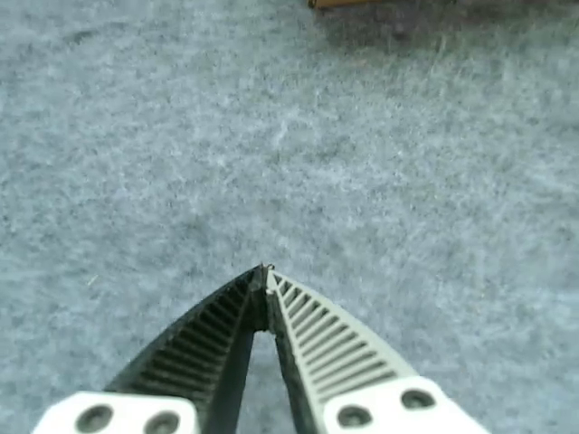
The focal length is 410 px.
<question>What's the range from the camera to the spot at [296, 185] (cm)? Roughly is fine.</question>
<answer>15 cm</answer>
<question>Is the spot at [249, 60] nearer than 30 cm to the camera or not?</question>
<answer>Yes</answer>
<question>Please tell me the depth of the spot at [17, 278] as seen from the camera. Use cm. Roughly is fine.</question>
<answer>14 cm</answer>
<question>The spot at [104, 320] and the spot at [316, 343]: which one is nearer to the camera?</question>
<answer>The spot at [316, 343]</answer>
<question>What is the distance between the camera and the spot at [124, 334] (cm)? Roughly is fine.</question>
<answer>14 cm</answer>
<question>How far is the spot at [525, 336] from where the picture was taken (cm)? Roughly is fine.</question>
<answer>14 cm</answer>
